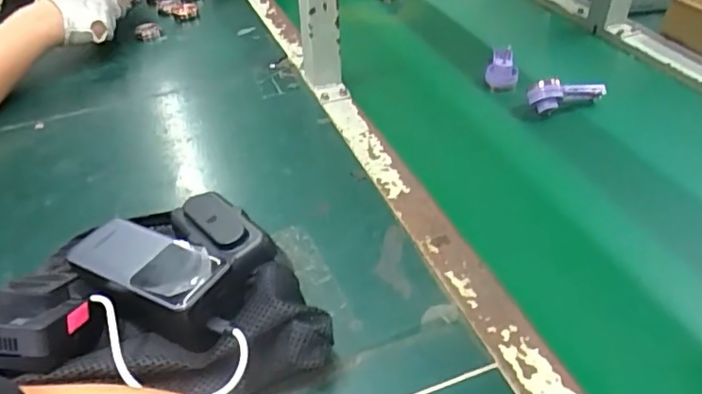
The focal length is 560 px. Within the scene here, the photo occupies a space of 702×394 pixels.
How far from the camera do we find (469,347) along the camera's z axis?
16.04 inches

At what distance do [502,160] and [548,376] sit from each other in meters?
0.293

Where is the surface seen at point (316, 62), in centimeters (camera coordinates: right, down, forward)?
(-4.1, -16.3, 67.6)

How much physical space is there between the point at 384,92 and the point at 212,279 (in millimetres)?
420

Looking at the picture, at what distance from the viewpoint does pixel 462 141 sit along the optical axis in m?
0.665

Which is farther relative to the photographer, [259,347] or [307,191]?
[307,191]

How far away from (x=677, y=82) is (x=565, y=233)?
33.6 cm

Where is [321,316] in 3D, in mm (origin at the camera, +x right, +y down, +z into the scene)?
(-20, 82, 385)

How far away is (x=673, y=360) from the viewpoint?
0.436m

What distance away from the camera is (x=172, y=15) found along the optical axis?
2.793 ft

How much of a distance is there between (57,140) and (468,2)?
2.396ft

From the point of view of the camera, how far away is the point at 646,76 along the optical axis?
759mm

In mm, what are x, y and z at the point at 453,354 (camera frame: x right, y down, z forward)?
(74, 114, 402)

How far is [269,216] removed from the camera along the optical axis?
1.700 feet

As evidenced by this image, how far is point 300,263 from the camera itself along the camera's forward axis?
47.1cm

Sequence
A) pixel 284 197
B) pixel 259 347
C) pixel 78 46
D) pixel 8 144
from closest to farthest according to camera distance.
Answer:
1. pixel 259 347
2. pixel 284 197
3. pixel 8 144
4. pixel 78 46

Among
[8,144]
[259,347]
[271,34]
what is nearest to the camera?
[259,347]

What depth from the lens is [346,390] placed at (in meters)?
0.384

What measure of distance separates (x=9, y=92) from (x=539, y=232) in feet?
2.071

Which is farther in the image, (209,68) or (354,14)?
(354,14)

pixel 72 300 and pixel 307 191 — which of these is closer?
pixel 72 300

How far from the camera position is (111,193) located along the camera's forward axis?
1.738 feet

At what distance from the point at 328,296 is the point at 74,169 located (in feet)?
1.008
